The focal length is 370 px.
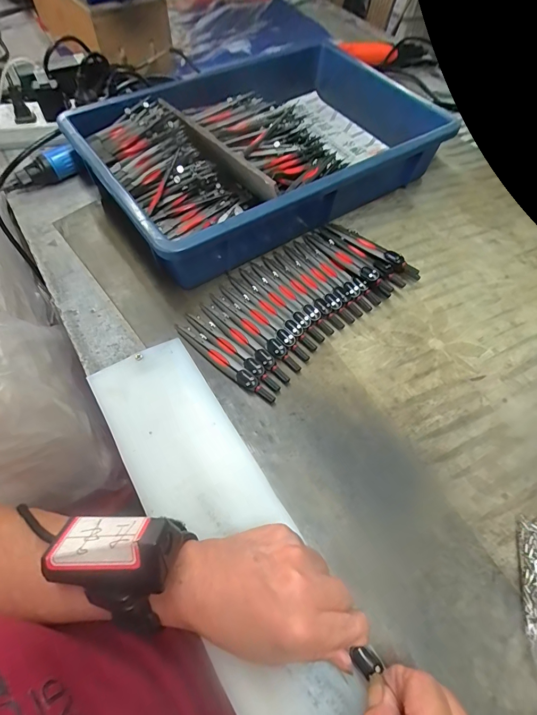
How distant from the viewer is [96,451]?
366mm

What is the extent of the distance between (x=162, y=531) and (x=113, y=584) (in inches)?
1.41

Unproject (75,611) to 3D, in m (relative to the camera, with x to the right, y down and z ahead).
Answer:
(-0.116, 0.152, 0.219)

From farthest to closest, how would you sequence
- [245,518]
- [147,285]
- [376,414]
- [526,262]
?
[526,262] > [147,285] > [376,414] > [245,518]

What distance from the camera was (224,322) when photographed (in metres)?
0.382

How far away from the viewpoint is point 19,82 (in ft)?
1.806

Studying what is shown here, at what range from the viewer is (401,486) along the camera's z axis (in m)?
0.311

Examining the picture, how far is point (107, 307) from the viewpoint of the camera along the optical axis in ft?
1.290

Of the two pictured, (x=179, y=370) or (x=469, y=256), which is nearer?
(x=179, y=370)

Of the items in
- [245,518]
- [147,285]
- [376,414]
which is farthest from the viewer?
[147,285]

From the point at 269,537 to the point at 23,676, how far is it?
5.51 inches

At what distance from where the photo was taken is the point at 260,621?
20.9cm

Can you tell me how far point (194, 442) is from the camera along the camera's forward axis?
31.4cm

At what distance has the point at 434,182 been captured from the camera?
0.529m

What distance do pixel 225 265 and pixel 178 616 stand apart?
0.320 meters

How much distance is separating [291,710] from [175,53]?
87.5 centimetres

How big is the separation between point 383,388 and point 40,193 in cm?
49.1

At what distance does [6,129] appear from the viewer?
1.641 feet

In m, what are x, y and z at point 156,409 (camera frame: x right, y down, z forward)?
(-0.101, 0.047, 0.328)

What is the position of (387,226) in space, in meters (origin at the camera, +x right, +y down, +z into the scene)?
(0.156, -0.172, 0.480)

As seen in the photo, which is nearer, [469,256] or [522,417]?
[522,417]

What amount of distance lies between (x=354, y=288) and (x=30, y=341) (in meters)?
0.318

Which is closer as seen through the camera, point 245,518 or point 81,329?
point 245,518
